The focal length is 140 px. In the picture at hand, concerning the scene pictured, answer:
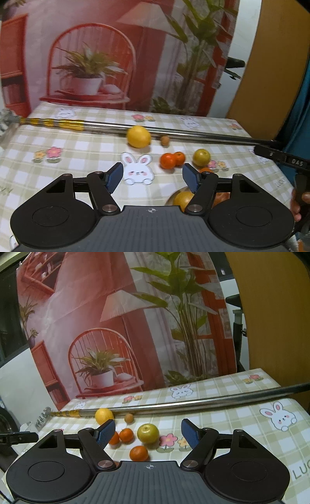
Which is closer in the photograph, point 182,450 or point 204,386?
point 182,450

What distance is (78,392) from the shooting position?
2.825 feet

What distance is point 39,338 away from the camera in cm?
71.1

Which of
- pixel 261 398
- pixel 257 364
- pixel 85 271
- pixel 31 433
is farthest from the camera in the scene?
pixel 85 271

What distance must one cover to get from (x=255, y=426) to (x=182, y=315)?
1.745 feet

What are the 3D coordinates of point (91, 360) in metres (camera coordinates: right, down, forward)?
(-0.318, -0.151, 0.743)

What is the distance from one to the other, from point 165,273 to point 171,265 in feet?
0.192

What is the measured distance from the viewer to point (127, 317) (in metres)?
0.617

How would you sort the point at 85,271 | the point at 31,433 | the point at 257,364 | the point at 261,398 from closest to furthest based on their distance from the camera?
the point at 31,433 → the point at 261,398 → the point at 257,364 → the point at 85,271

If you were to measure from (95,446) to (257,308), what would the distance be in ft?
1.822

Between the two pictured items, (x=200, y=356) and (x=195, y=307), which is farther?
(x=200, y=356)

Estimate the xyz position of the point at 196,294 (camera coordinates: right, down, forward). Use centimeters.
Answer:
(20.9, -41.1, 52.2)

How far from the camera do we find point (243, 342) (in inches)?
30.14

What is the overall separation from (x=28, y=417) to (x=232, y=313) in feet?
6.583

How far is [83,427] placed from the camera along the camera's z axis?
0.443 meters

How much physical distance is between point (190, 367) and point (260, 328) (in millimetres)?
391

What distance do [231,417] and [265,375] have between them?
0.822 feet

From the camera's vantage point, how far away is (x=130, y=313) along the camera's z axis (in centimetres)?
60.5

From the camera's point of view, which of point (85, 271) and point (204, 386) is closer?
point (204, 386)

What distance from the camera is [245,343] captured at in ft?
2.501

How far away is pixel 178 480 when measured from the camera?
0.147ft

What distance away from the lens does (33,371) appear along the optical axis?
1.094 meters

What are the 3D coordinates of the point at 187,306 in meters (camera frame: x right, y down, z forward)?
(0.171, -0.361, 0.552)
